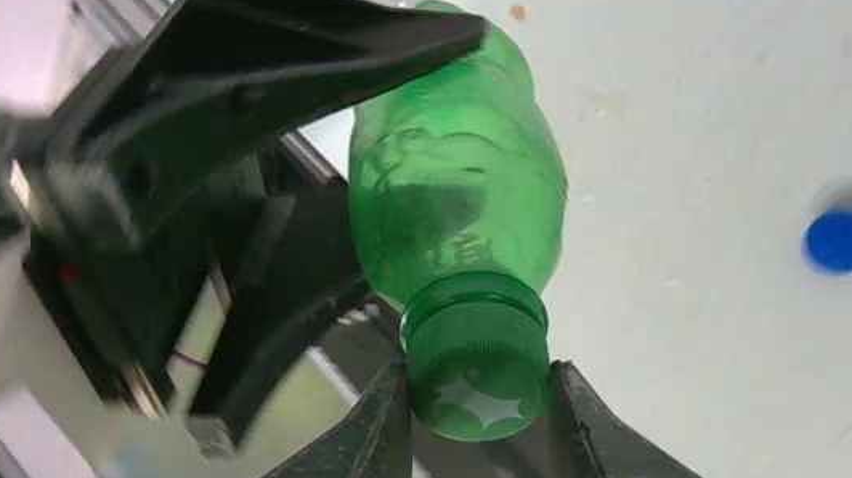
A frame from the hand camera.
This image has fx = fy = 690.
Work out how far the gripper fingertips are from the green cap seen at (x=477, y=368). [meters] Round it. The fingertips are 0.02 m from the green cap seen at (x=477, y=368).
